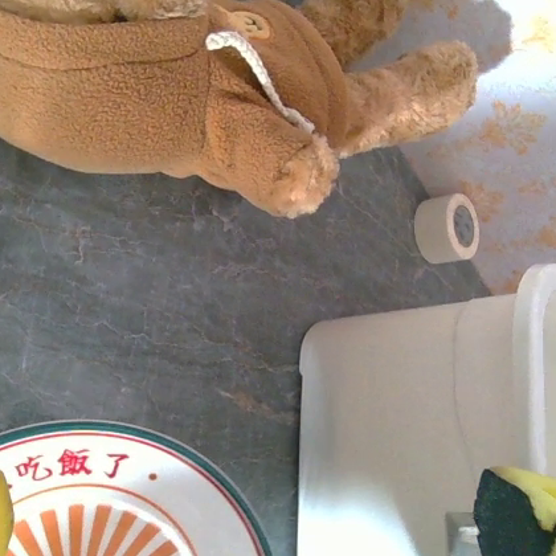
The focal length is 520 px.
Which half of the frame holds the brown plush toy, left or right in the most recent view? left
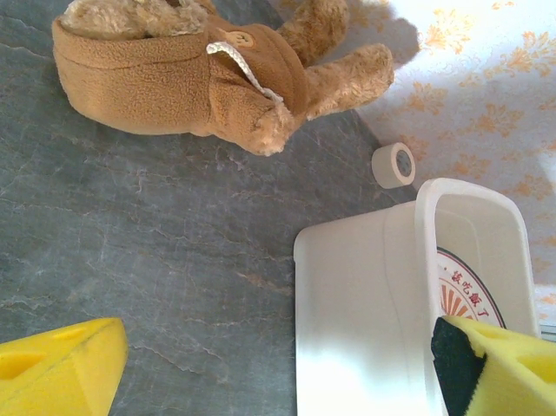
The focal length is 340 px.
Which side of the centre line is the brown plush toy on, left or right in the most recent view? left
